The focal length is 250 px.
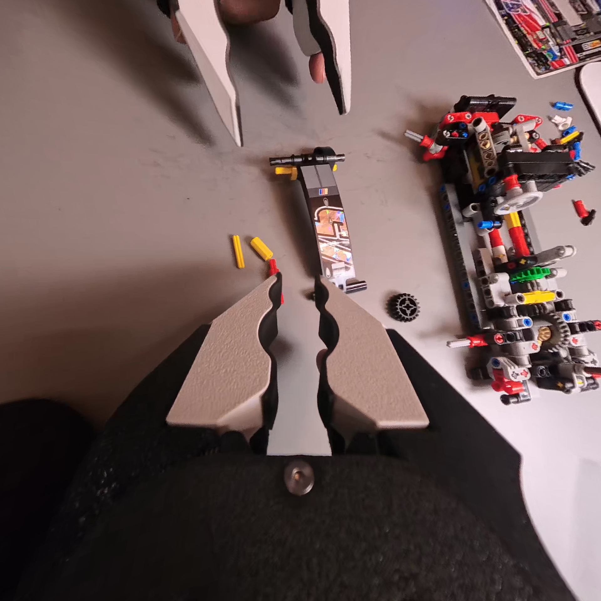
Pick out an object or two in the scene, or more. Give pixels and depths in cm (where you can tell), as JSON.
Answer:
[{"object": "panel", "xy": [328, 227], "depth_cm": 16.7}, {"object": "instruction booklet", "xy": [552, 32], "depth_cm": 27.1}, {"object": "red pin", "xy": [272, 268]}, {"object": "chassis", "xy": [514, 260], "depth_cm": 17.6}]

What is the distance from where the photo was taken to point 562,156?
0.167m

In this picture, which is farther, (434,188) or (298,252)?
(434,188)

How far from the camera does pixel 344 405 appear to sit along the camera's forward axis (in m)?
0.068

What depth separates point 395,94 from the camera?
22.4 cm

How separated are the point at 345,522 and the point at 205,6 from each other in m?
0.219

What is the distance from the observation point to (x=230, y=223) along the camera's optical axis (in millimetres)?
180

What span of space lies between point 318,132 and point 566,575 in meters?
0.357

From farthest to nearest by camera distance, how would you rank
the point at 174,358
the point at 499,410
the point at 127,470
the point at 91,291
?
the point at 499,410, the point at 91,291, the point at 174,358, the point at 127,470

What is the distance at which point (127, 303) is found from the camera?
16.0 centimetres

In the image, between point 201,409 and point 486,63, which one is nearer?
point 201,409

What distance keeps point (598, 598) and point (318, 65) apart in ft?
1.354

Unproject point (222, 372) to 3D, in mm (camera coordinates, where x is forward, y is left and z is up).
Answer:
(76, 24, -22)

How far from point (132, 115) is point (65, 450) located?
8.63 inches

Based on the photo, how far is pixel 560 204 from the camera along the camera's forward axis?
8.91 inches

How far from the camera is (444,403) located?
0.222ft

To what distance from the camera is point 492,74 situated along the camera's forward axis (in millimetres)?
246

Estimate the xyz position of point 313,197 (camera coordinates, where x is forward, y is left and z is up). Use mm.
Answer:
(167, -8, 68)
